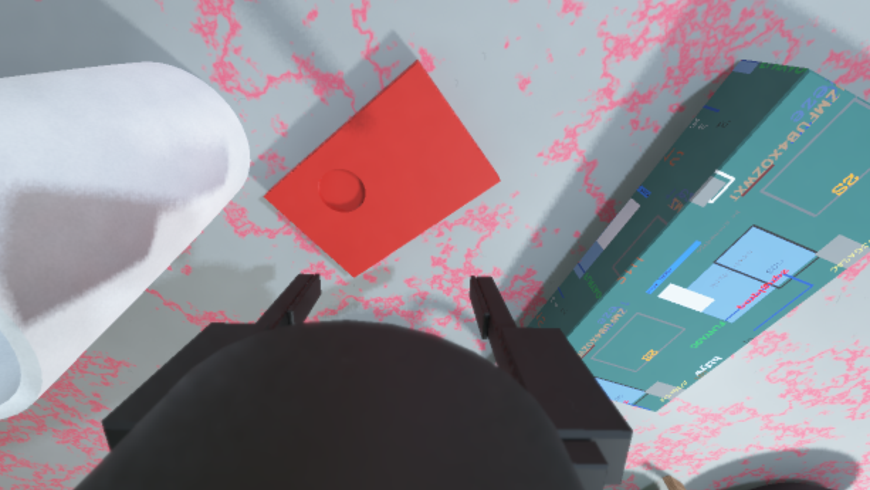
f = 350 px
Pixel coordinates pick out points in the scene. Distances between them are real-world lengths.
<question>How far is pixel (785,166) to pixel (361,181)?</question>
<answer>about 19.3 centimetres</answer>
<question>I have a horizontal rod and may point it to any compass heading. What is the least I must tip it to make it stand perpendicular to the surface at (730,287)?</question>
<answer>about 90°</answer>
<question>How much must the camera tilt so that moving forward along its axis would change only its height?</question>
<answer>about 33°</answer>
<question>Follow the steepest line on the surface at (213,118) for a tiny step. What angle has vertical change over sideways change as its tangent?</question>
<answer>about 88°</answer>
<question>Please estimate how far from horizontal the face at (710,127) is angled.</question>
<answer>about 90°</answer>
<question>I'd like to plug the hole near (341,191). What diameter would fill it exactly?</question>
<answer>about 2.5 centimetres</answer>
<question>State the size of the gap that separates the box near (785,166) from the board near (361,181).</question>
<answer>about 7.7 centimetres</answer>
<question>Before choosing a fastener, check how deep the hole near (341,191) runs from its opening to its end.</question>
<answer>about 0.4 centimetres</answer>
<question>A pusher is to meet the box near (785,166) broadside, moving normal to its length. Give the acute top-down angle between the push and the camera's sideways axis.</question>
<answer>about 26°</answer>
